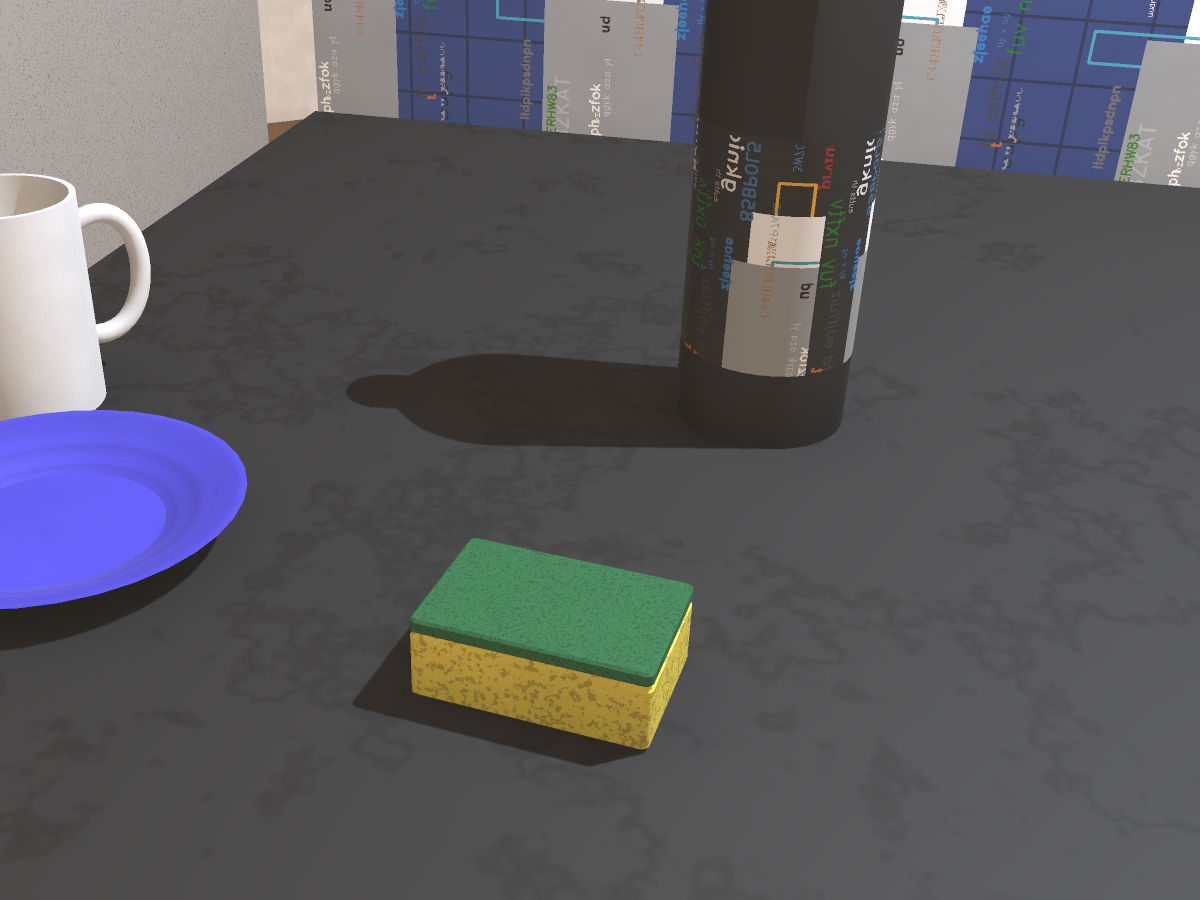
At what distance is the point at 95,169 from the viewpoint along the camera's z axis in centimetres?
91.7

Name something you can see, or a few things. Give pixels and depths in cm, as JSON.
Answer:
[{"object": "mug", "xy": [56, 297], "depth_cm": 61.7}]

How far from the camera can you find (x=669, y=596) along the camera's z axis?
477mm

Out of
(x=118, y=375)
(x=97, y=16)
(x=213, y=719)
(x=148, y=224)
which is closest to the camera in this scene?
(x=213, y=719)

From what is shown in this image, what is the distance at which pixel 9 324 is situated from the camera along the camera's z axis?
60.9 centimetres

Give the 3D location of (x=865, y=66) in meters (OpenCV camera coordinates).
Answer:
(0.116, -0.167, 0.570)

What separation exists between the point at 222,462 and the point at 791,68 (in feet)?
0.997

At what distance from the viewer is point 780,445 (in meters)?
0.652

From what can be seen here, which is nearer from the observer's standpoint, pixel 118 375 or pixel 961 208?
pixel 118 375

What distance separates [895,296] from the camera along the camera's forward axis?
84.2 cm

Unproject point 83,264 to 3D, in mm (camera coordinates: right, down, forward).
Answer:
(-250, -90, 633)

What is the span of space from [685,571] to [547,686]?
0.119m

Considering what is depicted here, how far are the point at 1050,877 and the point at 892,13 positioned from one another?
1.182 feet

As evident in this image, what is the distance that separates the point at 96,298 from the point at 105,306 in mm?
15

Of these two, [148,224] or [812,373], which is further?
[148,224]

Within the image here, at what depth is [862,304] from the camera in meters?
0.827

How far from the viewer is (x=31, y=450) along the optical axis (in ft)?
1.960

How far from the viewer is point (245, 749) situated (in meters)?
0.447
